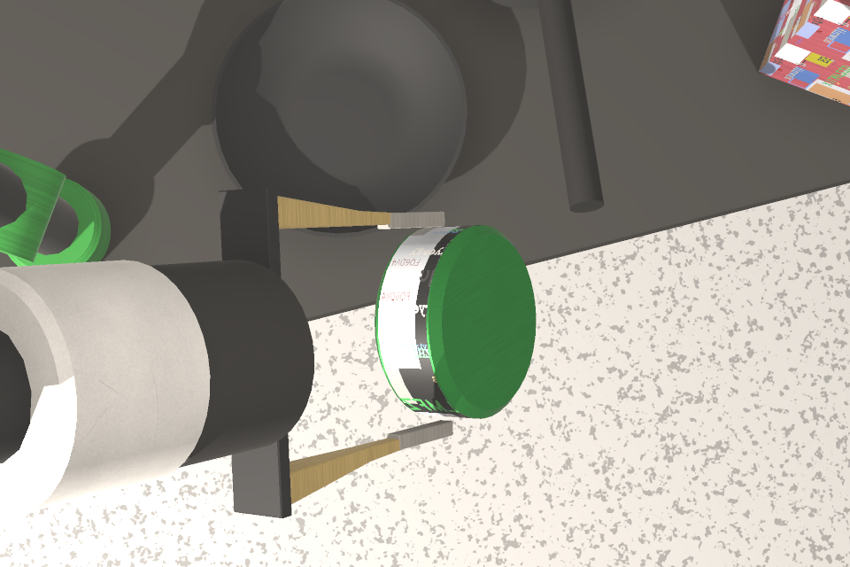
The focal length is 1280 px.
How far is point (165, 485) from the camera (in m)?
1.63
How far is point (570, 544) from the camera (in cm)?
162.3
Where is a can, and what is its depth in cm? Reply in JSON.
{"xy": [455, 322], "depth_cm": 53.5}
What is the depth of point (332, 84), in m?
0.92
